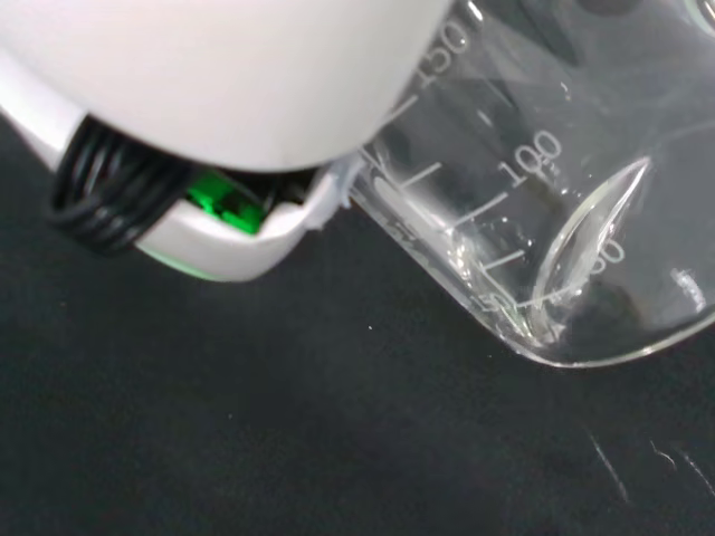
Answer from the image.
Query: Say how far the spot at (489,402) is from the spot at (162,449). Use centimetres. Roughly is fine. Reply in plain English.
Result: Roughly 10 centimeters.
Query: How far from the spot at (313,265) is the spot at (199,401) (centimetres)? Roughly is fine. Reply in plain English.
Result: That's roughly 6 centimeters.
Query: What depth does the camera see the spot at (199,401) at (centimetres)? Roughly is fine. Reply in plain English.
Result: Maybe 21 centimeters.
Query: How far does the camera sit from the spot at (489,402) (centimetres)? Roughly is fine. Reply in plain English.
Result: I'd estimate 23 centimeters.
Query: Please report the distance between the lens and the spot at (162,449). Use centimetres. Roughly is fine. Reply in plain English.
Result: 20 centimeters.
Query: The spot at (673,520) closer than 50 centimeters to the lens? (Y/N)
Result: Y.
Query: depth of the spot at (354,277)
Use centimetres. Roughly is fine. Reply in plain English.
Result: The depth is 24 centimeters.
